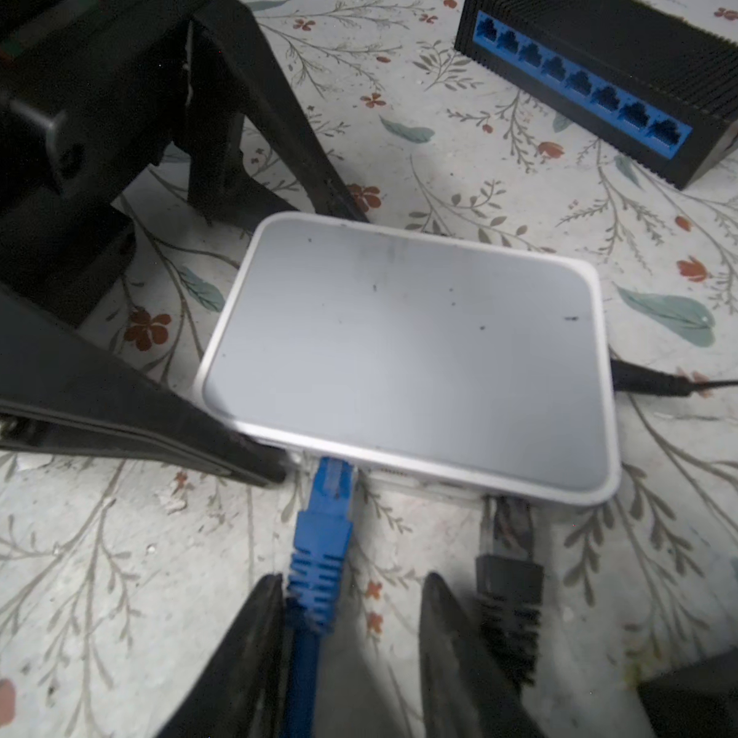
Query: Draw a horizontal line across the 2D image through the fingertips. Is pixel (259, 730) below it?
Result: yes
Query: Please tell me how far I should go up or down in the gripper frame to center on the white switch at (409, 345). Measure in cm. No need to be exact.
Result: 4 centimetres up
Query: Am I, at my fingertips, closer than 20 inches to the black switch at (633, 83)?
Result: yes
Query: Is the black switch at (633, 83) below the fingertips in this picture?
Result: no
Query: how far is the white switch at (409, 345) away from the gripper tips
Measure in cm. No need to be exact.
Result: around 6 centimetres
